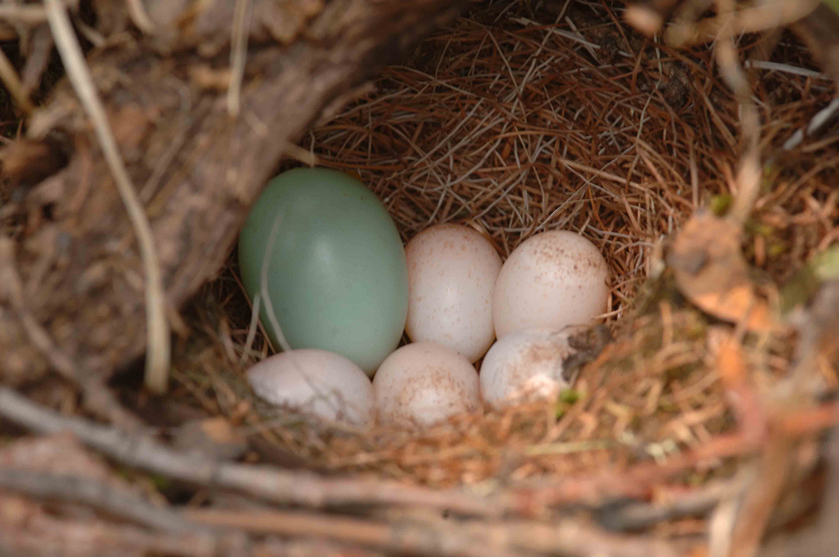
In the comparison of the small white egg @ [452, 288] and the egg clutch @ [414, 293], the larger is the egg clutch.
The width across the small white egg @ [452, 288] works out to 11 mm.
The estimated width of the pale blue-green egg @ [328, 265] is 19 mm.
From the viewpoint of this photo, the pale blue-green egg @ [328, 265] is 128 mm away.
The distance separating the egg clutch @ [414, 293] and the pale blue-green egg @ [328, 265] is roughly 14 mm.
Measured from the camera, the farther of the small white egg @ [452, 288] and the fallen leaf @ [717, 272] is the small white egg.
